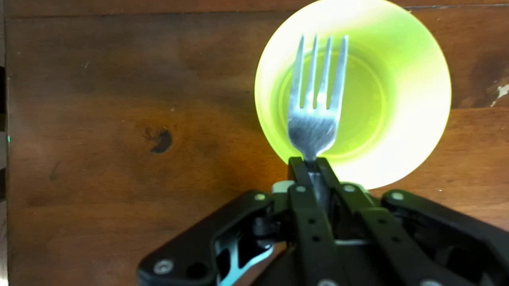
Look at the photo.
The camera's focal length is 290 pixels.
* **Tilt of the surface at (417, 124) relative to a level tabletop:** 62 deg
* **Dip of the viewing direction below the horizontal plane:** 88 deg
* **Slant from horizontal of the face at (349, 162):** 60 deg
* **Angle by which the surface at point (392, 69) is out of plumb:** 32 deg
